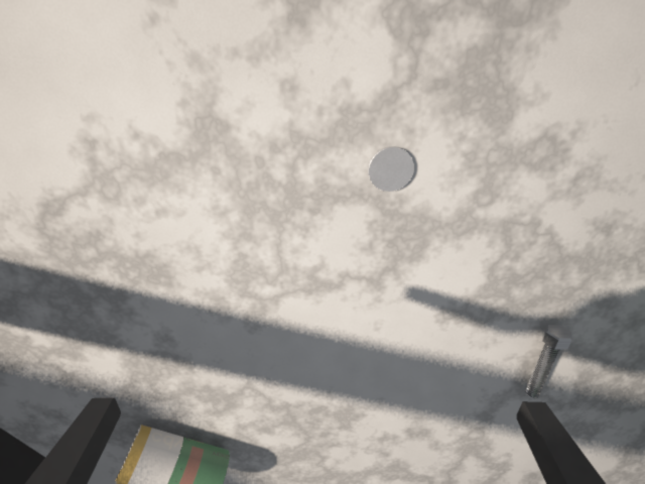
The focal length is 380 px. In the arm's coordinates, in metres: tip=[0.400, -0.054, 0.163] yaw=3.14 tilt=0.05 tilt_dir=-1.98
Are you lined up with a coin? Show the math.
Coin: pixel (390, 168)
Going straight down, the gripper lands at: (317, 238)
Offset right in the image ≈ 0.032 m
Offset up in the image ≈ 0.036 m
Image right, in the arm's axes = (cos(yaw), sin(yaw)) = (cos(3.14), sin(3.14)) = (-1.000, 0.002)
Image up, in the arm's axes = (-sin(yaw), cos(yaw)) = (-0.002, -1.000)
Move = offset right × image right + offset up × image up = 0.032 × (-1.000, 0.002) + 0.036 × (-0.002, -1.000) = (-0.032, -0.036) m
Target = tip + move = (0.400, -0.054) + (-0.032, -0.036) = (0.368, -0.090) m
Length of the move = √((-0.032)² + (-0.036)²) = 0.048 m
Lined up (within 0.02 m)? 0.048 ≥ 0.02, so no
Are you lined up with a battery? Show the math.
Battery: pixel (171, 460)
Going straight down, the gripper lands at: (317, 238)
Offset right in the image ≈ -0.089 m
Offset up in the image ≈ -0.143 m
Image right, in the arm's axes = (cos(yaw), sin(yaw)) = (cos(3.14), sin(3.14)) = (-1.000, 0.002)
Image up, in the arm's axes = (-sin(yaw), cos(yaw)) = (-0.002, -1.000)
Move = offset right × image right + offset up × image up = -0.089 × (-1.000, 0.002) + (-0.143) × (-0.002, -1.000) = (0.089, 0.143) m
Target = tip + move = (0.400, -0.054) + (0.089, 0.143) = (0.489, 0.089) m
Length of the move = √(0.089² + 0.143²) = 0.168 m
Lined up (within 0.02 m)? 0.168 ≥ 0.02, so no
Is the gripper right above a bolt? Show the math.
Bolt: pixel (547, 356)
Going straight down, the gripper lands at: (317, 238)
Offset right in the image ≈ 0.131 m
Offset up in the image ≈ -0.071 m
Image right, in the arm's axes = (cos(yaw), sin(yaw)) = (cos(3.14), sin(3.14)) = (-1.000, 0.002)
Image up, in the arm's axes = (-sin(yaw), cos(yaw)) = (-0.002, -1.000)
Move = offset right × image right + offset up × image up = 0.131 × (-1.000, 0.002) + (-0.071) × (-0.002, -1.000) = (-0.131, 0.071) m
Target = tip + move = (0.400, -0.054) + (-0.131, 0.071) = (0.269, 0.017) m
Length of the move = √((-0.131)² + 0.071²) = 0.149 m
Lined up (within 0.02 m)? 0.149 ≥ 0.02, so no
